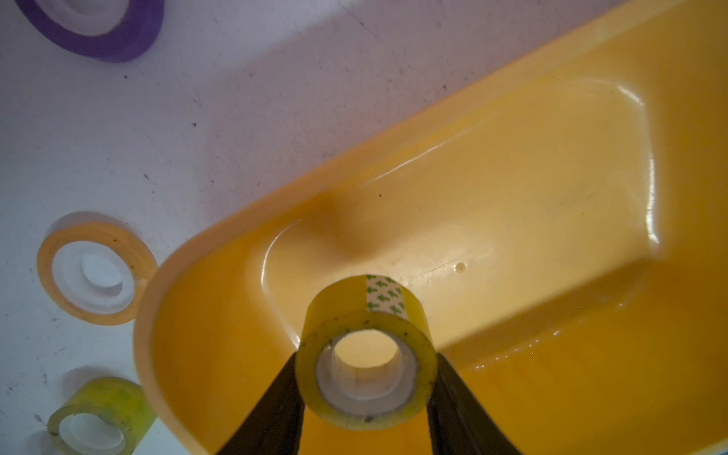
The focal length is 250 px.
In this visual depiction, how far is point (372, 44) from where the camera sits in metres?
0.115

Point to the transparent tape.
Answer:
[394, 311]

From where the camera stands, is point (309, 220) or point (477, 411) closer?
point (477, 411)

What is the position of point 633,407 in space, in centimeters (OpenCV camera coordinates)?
(12.8, 8.2, 12.1)

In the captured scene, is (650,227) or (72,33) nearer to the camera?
(72,33)

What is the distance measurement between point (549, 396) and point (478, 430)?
0.112 meters

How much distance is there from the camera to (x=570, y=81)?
0.120m

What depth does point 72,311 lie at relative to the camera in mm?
137

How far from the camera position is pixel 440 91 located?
0.398 ft

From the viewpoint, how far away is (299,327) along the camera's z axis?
0.152m

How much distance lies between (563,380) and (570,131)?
124 millimetres

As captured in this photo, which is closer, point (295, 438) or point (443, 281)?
point (295, 438)

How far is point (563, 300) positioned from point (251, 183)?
0.620ft

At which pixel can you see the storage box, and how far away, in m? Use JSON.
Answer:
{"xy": [512, 197], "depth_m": 0.135}

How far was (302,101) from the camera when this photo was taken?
120 mm

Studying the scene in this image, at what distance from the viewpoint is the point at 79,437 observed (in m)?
0.158

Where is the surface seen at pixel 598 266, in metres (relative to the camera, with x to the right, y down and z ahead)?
(0.138, 0.023, 0.149)

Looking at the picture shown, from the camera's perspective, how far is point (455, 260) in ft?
0.471

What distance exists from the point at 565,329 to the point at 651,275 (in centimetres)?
5.5
